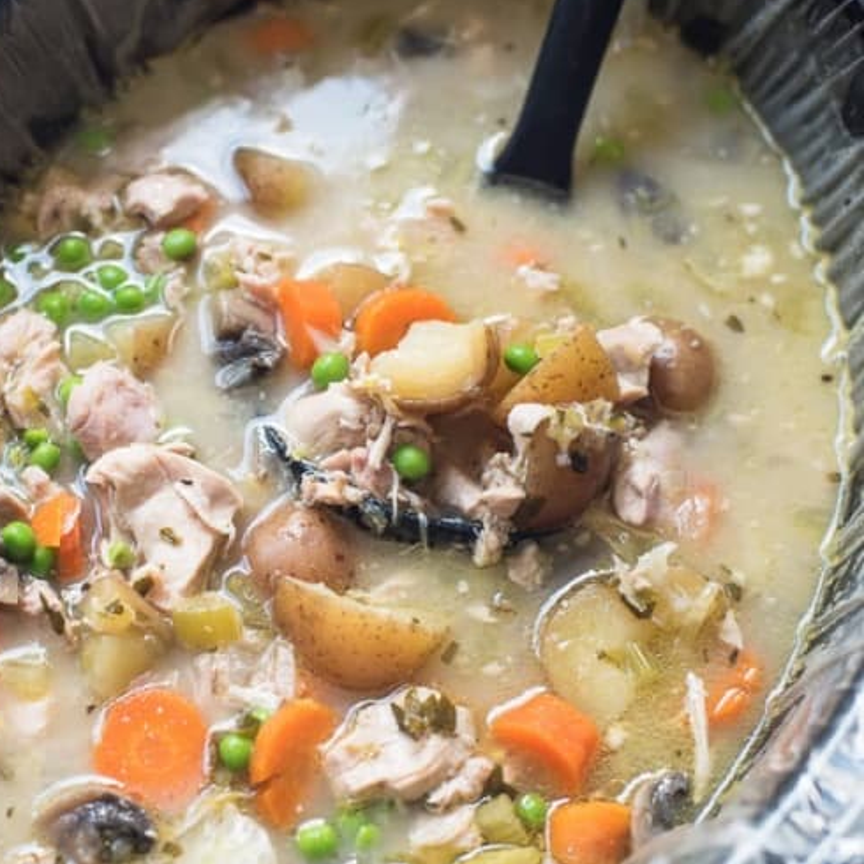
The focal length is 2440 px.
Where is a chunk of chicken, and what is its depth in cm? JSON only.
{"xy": [406, 755], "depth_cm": 56.2}
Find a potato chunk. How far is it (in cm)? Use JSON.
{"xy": [353, 635], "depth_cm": 57.2}
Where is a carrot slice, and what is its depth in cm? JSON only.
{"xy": [290, 759], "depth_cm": 57.0}
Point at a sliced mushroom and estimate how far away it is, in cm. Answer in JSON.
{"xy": [96, 831], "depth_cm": 55.5}
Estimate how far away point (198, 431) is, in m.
0.618
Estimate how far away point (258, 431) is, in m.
0.616
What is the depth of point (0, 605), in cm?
58.7
